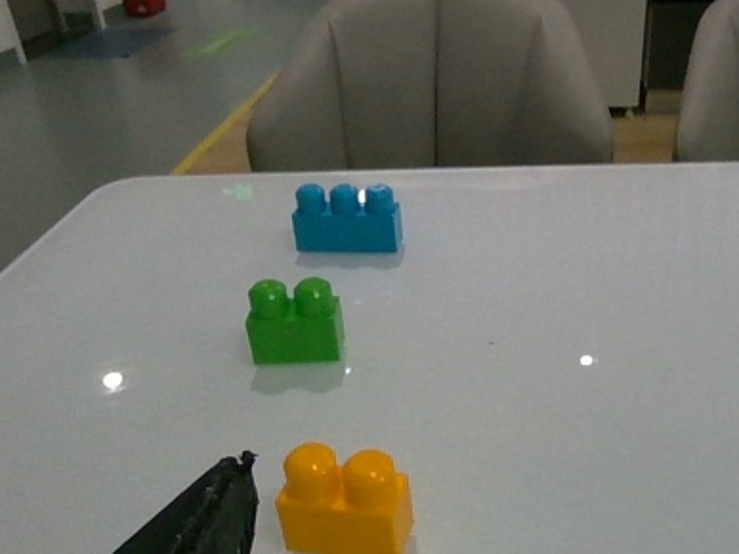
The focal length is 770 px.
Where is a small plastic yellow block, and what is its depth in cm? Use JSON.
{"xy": [352, 511], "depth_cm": 38.3}
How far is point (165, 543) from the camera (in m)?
0.08
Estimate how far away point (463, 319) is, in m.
0.61
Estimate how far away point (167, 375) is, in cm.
55.5
